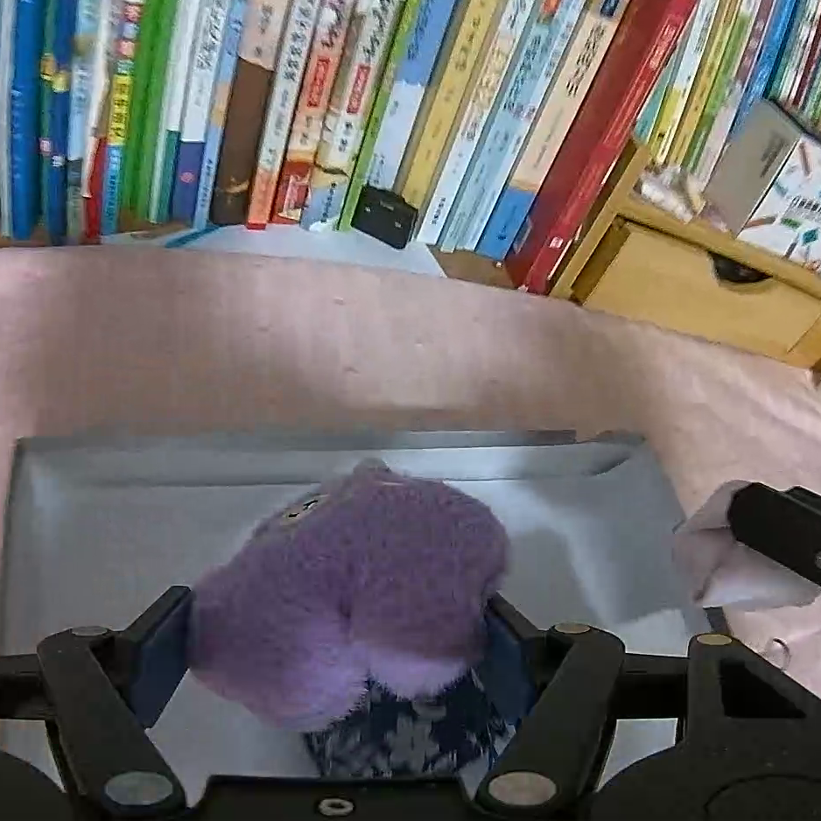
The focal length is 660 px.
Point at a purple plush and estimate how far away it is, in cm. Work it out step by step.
Position in the image: (375, 578)
Edges: (217, 692), (494, 516)
Size in the image = √((494 − 217)² + (692 − 516)²) = 328 px
Physical size ≈ 7.2 cm
Depth = focal length × physical size ÷ size in the image = 660 × 7.2 ÷ 328 = 14.5 cm
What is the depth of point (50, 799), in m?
0.054
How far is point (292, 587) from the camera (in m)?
0.133
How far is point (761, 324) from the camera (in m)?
0.432
